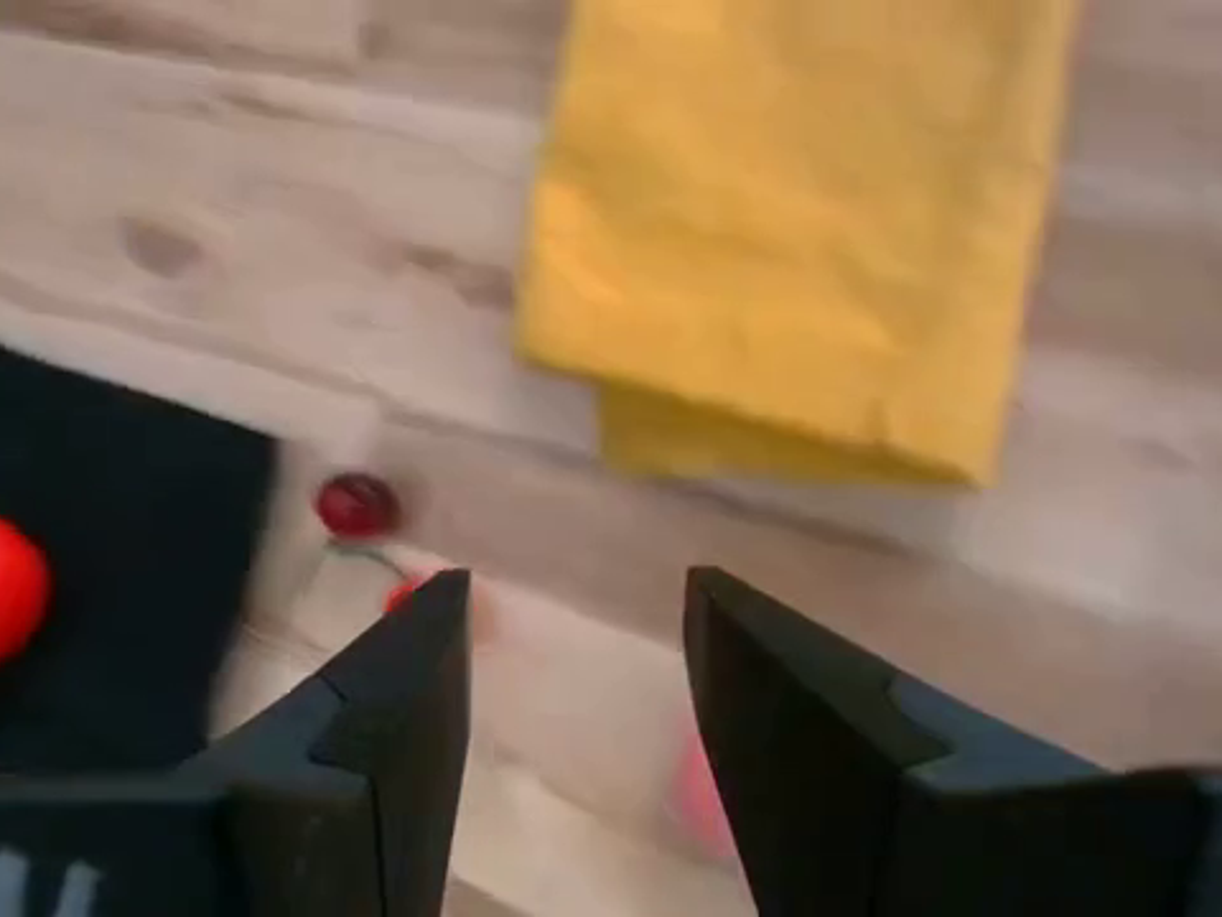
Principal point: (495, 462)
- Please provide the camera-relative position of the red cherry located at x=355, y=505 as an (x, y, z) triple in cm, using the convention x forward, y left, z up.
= [23.9, 4.5, -1.3]
